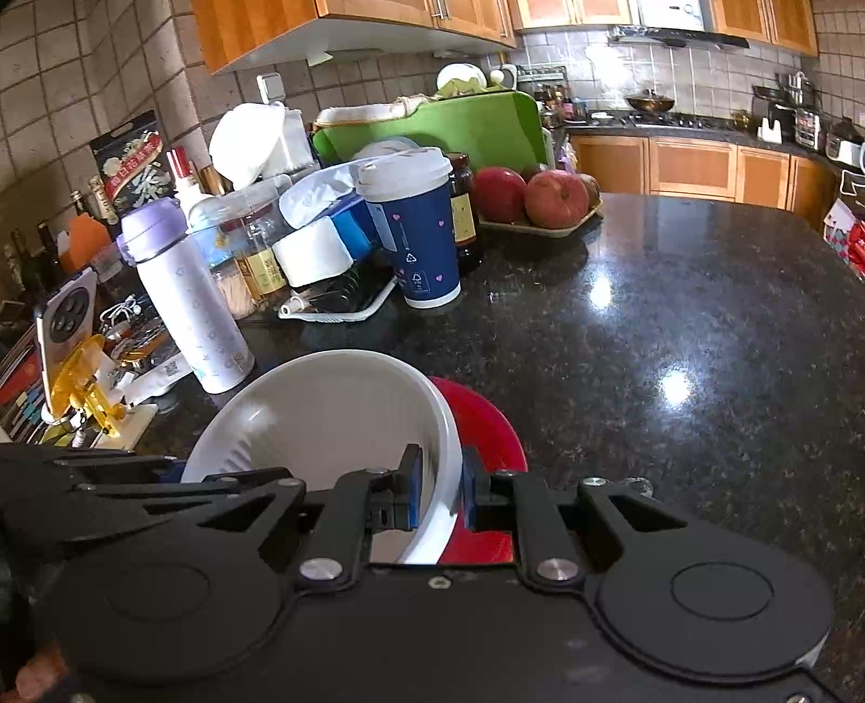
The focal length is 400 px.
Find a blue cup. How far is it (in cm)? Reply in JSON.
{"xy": [416, 223], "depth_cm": 33.5}
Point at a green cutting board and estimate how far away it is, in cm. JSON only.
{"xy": [497, 127], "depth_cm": 55.7}
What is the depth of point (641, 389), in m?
0.259
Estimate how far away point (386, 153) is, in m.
0.516
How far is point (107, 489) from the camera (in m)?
0.092
